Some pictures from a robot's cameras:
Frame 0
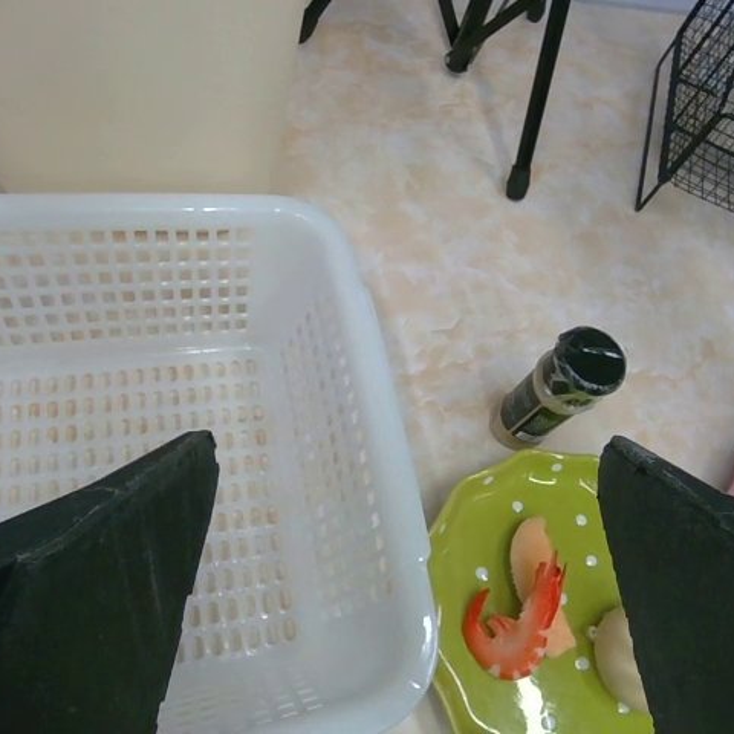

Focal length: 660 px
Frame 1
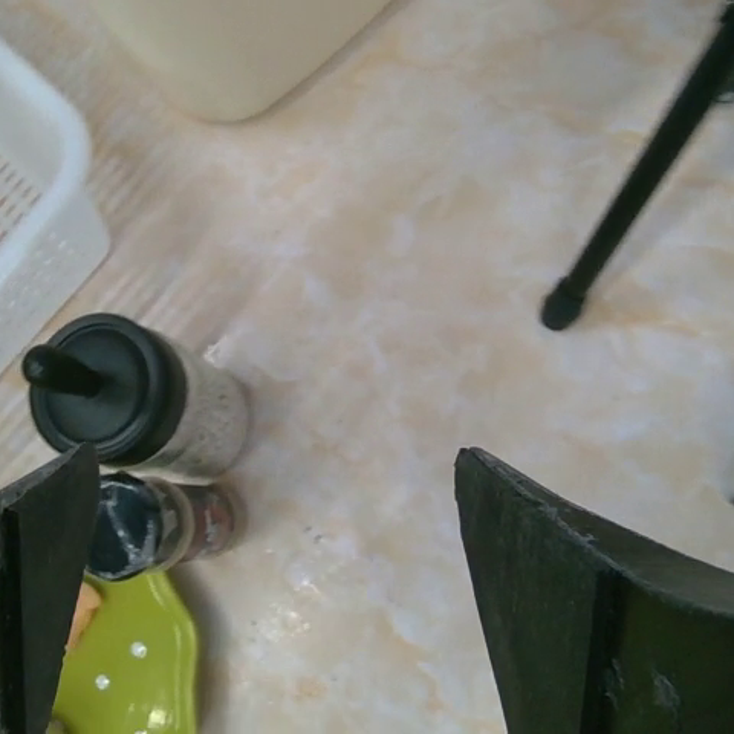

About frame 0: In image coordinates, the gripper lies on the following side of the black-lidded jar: left.
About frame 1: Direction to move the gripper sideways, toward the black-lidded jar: left.
